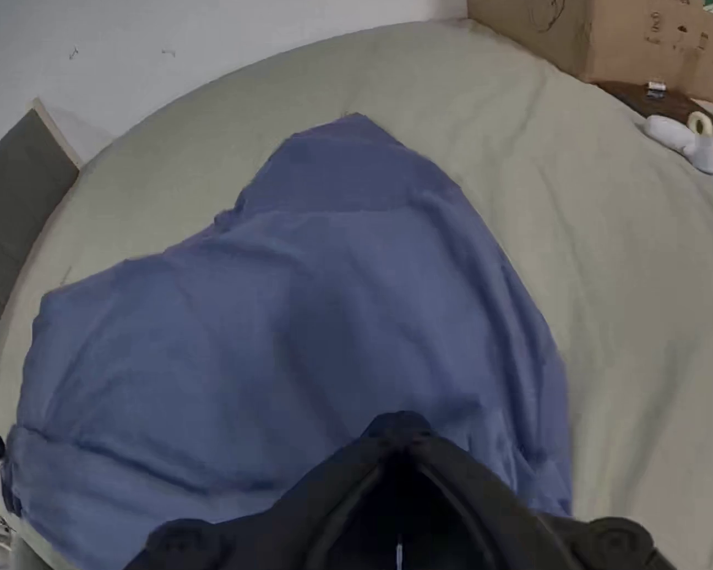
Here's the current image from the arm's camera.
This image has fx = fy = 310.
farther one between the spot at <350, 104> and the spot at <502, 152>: The spot at <350, 104>.
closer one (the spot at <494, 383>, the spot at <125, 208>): The spot at <494, 383>.
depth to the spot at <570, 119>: 28.7 cm.
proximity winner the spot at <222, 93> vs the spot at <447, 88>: The spot at <447, 88>.
